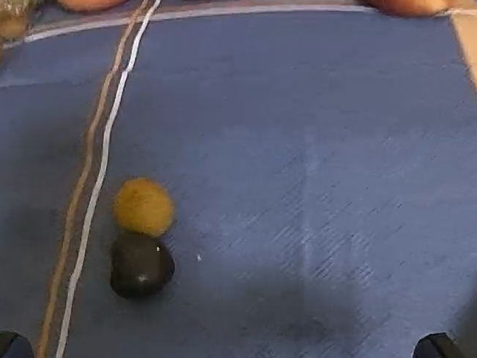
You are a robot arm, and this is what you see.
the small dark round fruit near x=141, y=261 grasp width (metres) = 0.025
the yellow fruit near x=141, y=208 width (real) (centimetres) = 2.6
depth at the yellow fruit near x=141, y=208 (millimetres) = 184
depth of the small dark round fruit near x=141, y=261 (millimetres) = 175
